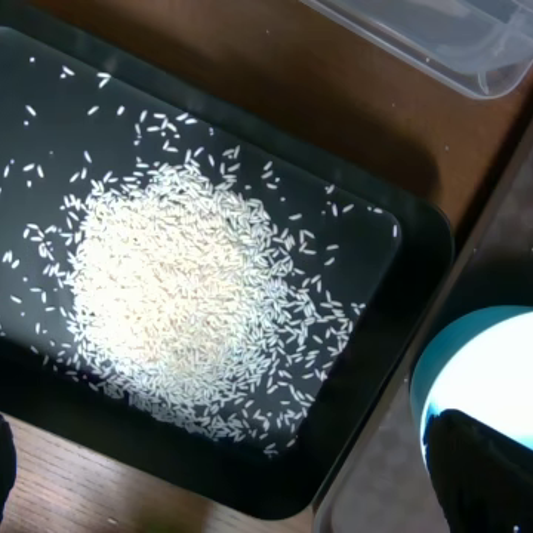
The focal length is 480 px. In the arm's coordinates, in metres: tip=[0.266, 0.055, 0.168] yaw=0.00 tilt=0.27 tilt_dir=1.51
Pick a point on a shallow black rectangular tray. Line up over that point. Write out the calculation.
Shallow black rectangular tray: pixel (267, 487)
Spot straight below the gripper: (210, 271)
Offset right in the image ≈ 0.034 m
Offset up in the image ≈ -0.125 m
Image right, in the arm's axes = (cos(yaw), sin(yaw)) = (cos(0.00), sin(0.00)) = (1.000, 0.000)
Image up, in the arm's axes = (-sin(yaw), cos(yaw)) = (0.000, 1.000)
Move = offset right × image right + offset up × image up = 0.034 × (1.000, 0.000) + (-0.125) × (0.000, 1.000) = (0.034, -0.125) m
Goal = tip + move = (0.266, 0.055) + (0.034, -0.125) = (0.300, -0.070) m
Length of the move = √(0.034² + (-0.125)²) = 0.130 m
Lined up already (within 0.02 m)? 0.130 ≥ 0.02, so no
